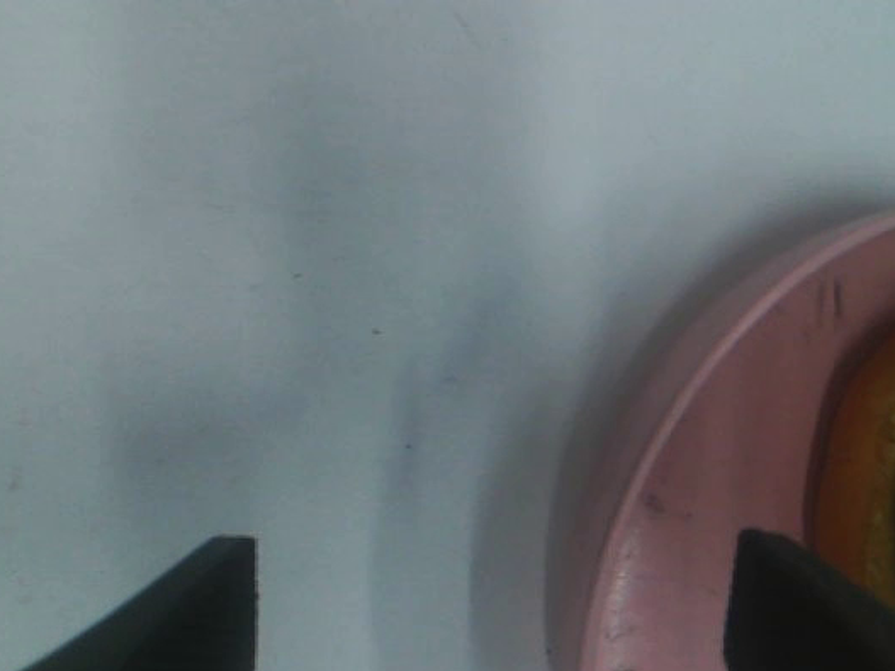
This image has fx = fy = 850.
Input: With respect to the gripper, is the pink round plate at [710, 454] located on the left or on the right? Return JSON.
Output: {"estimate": "right"}
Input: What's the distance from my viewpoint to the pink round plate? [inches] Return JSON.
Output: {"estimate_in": 7.5}
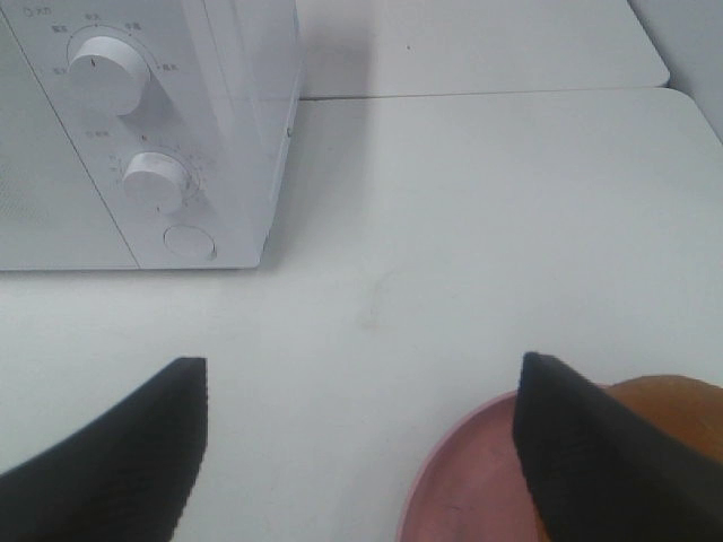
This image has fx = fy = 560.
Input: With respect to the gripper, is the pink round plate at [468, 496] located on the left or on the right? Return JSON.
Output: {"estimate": "right"}
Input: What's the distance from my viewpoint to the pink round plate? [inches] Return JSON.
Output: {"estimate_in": 12.2}
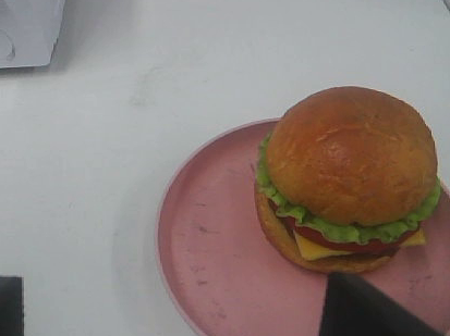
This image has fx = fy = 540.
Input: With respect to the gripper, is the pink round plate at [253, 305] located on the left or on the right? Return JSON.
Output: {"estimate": "right"}
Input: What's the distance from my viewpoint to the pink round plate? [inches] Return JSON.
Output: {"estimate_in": 14.0}
